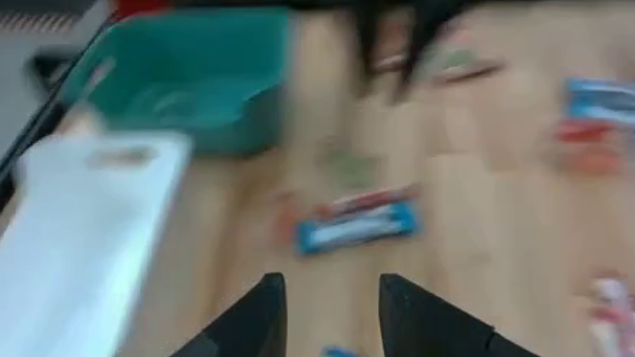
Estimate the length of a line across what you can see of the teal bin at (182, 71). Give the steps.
Actual size ≈ 21.0 cm
Edge pixels: (65, 81), (285, 81)
Apparent size = 285 − 65 = 220 px
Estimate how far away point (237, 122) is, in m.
0.402
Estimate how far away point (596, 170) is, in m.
0.382
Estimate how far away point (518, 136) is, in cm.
42.1
